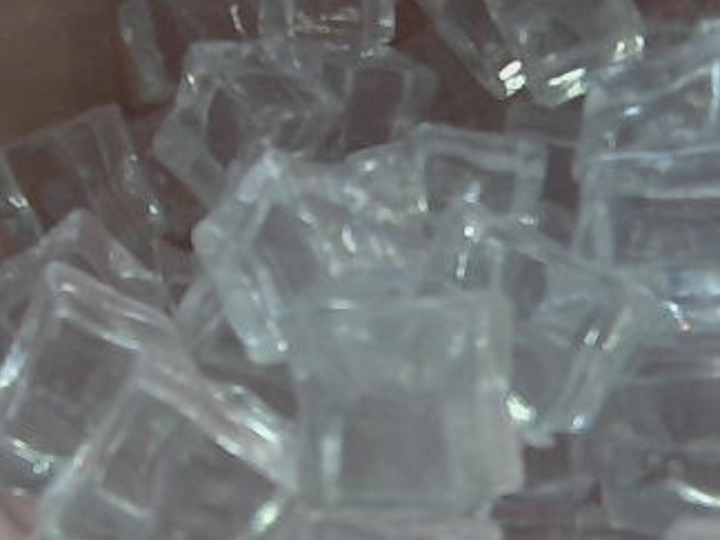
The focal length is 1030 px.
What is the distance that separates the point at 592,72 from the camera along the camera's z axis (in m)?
0.181

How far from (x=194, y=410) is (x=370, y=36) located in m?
0.102

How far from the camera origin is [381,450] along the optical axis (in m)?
0.121

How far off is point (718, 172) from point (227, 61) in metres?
0.082

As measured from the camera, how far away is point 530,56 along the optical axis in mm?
188

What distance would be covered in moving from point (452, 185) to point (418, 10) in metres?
0.055

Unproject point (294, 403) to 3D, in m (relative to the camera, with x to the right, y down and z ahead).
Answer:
(-0.008, 0.017, 0.133)

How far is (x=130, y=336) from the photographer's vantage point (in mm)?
131

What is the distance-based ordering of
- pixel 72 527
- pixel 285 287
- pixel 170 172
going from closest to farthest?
pixel 72 527 < pixel 285 287 < pixel 170 172

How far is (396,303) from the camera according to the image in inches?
4.96

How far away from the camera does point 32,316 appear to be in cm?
13.6

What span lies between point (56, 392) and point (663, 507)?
0.085m

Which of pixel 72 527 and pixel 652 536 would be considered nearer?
pixel 72 527

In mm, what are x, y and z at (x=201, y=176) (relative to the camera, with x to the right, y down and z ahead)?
(-27, -16, 176)

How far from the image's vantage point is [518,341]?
13.4 centimetres

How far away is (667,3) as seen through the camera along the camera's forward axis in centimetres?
19.9

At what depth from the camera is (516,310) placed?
13.5cm

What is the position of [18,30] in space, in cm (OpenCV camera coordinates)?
(-5.7, -4.0, 17.1)

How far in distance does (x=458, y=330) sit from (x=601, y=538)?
4.6 centimetres

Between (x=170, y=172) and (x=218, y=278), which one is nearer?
(x=218, y=278)

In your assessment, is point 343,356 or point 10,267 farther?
point 10,267

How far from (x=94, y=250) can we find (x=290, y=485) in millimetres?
61

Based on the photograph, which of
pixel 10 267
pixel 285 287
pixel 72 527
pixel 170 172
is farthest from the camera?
pixel 170 172
